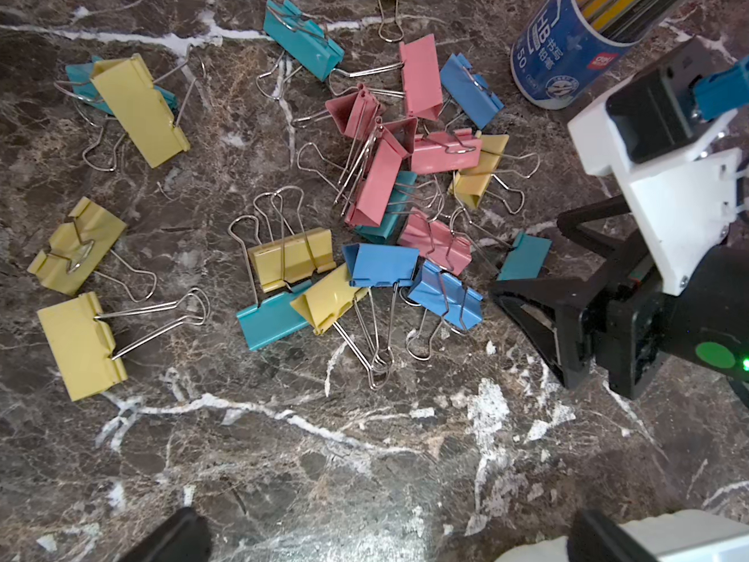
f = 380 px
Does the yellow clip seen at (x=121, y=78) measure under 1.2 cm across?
no
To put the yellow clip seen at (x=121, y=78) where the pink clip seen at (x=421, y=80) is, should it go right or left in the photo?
right
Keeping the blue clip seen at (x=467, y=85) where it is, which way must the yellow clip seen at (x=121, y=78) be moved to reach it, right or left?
right
